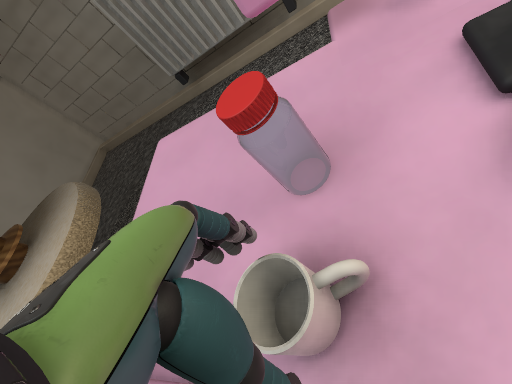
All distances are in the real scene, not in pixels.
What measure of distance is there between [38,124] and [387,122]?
141.20 inches

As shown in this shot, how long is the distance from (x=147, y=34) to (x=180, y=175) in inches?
75.14

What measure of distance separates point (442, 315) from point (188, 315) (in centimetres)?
18.5

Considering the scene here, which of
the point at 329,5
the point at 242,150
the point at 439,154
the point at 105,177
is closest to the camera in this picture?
the point at 439,154

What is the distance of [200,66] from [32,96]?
6.249 ft

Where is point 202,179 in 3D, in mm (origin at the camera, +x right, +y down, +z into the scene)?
(-86, -20, 439)

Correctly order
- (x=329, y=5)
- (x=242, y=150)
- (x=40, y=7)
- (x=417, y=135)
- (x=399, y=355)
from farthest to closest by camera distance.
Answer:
(x=40, y=7) → (x=329, y=5) → (x=242, y=150) → (x=417, y=135) → (x=399, y=355)

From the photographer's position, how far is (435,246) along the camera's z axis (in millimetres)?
208

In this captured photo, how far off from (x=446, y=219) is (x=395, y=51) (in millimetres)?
224

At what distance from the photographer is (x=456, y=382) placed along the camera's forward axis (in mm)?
168

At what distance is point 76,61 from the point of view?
2.512 meters

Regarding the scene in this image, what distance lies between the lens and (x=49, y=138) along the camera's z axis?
2.906 meters

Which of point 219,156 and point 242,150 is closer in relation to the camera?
point 242,150

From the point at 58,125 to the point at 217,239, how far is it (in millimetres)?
3657

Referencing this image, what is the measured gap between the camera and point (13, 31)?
230.6cm

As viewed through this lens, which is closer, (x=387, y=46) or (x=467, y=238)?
(x=467, y=238)

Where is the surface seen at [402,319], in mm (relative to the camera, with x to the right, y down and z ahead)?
(107, 93, 199)

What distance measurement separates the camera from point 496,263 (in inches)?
7.22

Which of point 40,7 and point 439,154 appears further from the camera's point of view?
point 40,7

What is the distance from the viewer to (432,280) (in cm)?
19.9

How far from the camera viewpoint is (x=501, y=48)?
234 millimetres

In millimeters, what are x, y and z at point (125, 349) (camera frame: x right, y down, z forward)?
(-33, 40, 69)

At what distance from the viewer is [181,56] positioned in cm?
205.1
